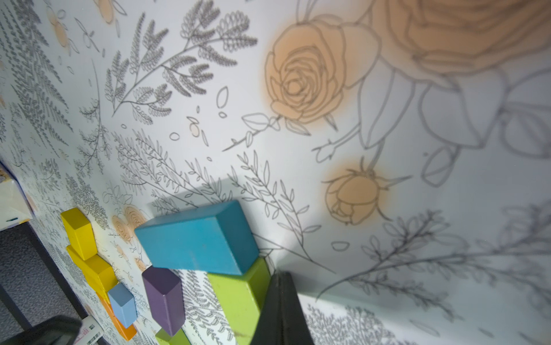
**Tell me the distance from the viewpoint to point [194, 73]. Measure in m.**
0.079 metres

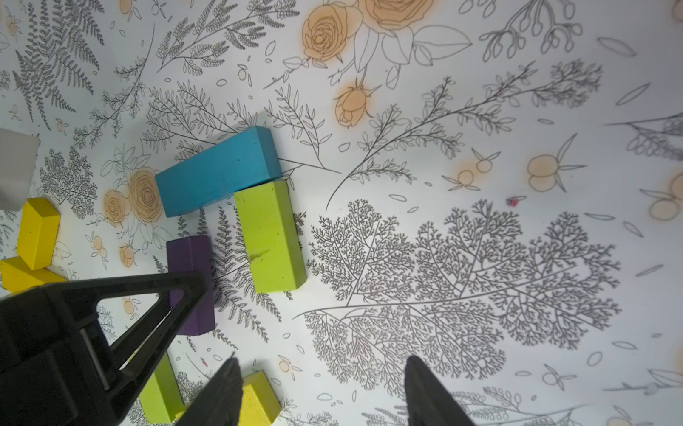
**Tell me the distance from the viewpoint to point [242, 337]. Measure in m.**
0.201 metres

